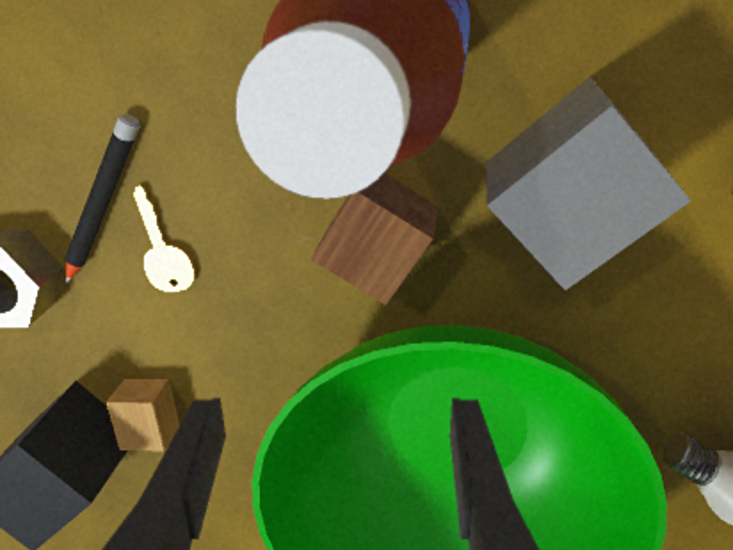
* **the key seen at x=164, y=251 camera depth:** 317 mm.
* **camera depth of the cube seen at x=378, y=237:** 265 mm.
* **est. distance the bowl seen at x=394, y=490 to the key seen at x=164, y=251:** 157 mm.
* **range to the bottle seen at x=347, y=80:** 122 mm.
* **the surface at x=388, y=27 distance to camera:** 140 mm.
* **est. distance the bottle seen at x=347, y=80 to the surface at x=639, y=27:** 174 mm.
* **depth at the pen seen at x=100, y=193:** 303 mm.
